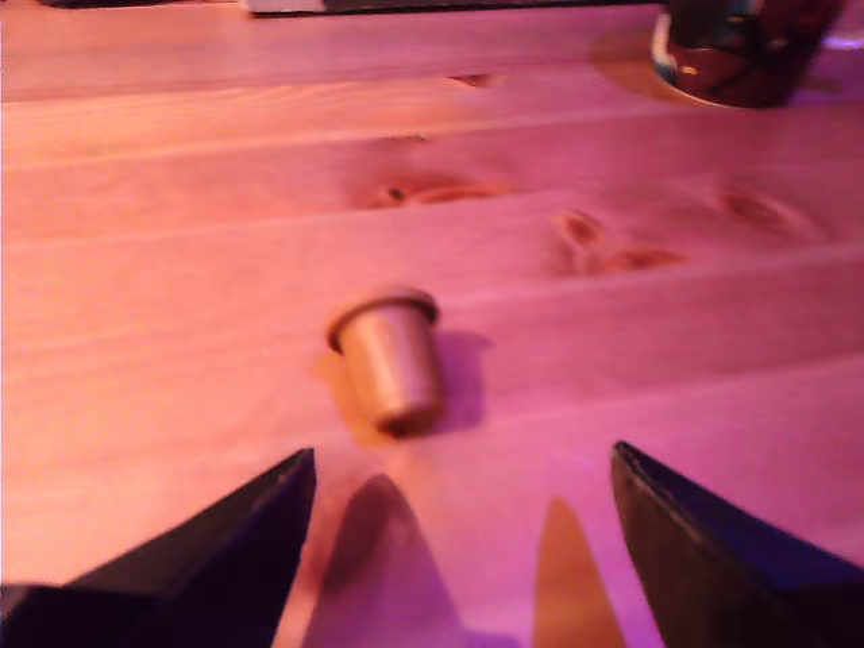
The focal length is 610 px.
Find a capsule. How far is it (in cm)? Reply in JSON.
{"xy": [388, 358], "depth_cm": 14.7}
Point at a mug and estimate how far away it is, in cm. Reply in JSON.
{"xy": [736, 53], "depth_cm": 26.0}
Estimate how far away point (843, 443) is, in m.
0.163
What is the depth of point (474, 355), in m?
0.177
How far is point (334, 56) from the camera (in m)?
0.295
